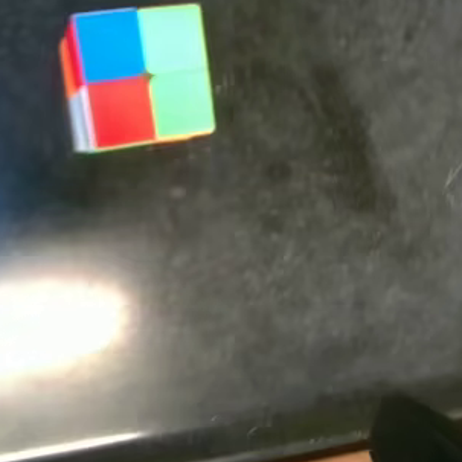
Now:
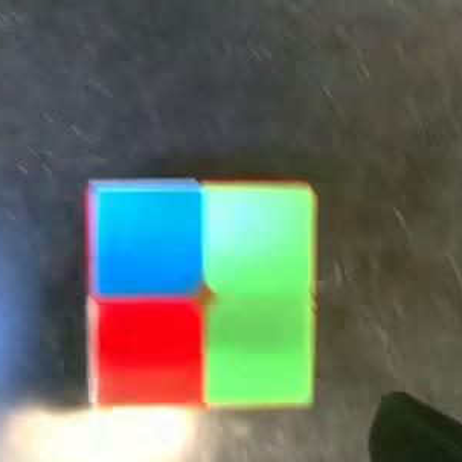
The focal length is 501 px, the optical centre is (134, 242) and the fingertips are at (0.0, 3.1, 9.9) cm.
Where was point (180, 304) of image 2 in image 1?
[134, 79]
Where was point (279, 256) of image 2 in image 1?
[185, 47]
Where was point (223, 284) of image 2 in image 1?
[155, 67]
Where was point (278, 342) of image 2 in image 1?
[191, 96]
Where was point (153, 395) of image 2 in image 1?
[126, 138]
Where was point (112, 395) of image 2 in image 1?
[102, 139]
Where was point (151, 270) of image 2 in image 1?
[114, 62]
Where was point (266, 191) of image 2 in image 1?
[172, 7]
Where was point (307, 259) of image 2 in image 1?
[201, 47]
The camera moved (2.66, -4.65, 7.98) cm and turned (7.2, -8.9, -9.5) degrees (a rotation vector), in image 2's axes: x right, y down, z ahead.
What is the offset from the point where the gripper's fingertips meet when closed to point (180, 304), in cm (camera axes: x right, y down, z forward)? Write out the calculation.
In image 1: (134, 79)
Lens distortion: small
Corrected for the turn = (134, 79) rotated by (-7.2, 8.9, 9.5) degrees = (232, 153)
Parallax in y = 153 - 304 = -151 px
Pixels from centre = 153 - 242 = -89 px
Depth = (focal length * move down - pixels from centre * move ahead) / parallax = (501 * (-4.65) - (-89) * 7.98) / (-151) = (-2329.65 - (-710.22)) / (-151) = -1619.43 / (-151) = 10.7 cm
Right of the camera = (x - centre x) * depth / focal length = (180 - 134) * 10.7 / 501 = 1.0 cm
Down from the camera = (y - centre y) * depth / focal length = (304 - 242) * 10.7 / 501 = 1.3 cm
From the fingertips = (right, down, depth) - fingertips = (1.0, 1.3, 10.7) - (0.0, 3.1, 9.9) = (1.0, -1.8, 0.8) cm
Between the fingers? maybe
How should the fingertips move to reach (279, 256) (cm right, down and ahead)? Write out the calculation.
In image 1: (185, 47)
Lens distortion: small
Corrected for the turn = (185, 47) rotated by (-7.2, 8.9, 9.5) degrees = (288, 129)
Parallax in y = 129 - 256 = -127 px
Pixels from centre = 129 - 242 = -113 px
Depth = (focal length * move down - pixels from centre * move ahead) / parallax = (501 * (-4.65) - (-113) * 7.98) / (-127) = (-2329.65 - (-901.74)) / (-127) = -1427.91 / (-127) = 11.2 cm
Right of the camera = (x - centre x) * depth / focal length = (279 - 134) * 11.2 / 501 = 3.2 cm
Down from the camera = (y - centre y) * depth / focal length = (256 - 242) * 11.2 / 501 = 0.3 cm
From the fingertips = (right, down, depth) - fingertips = (3.2, 0.3, 11.2) - (0.0, 3.1, 9.9) = (3.2, -2.8, 1.3) cm
Between the fingers? no
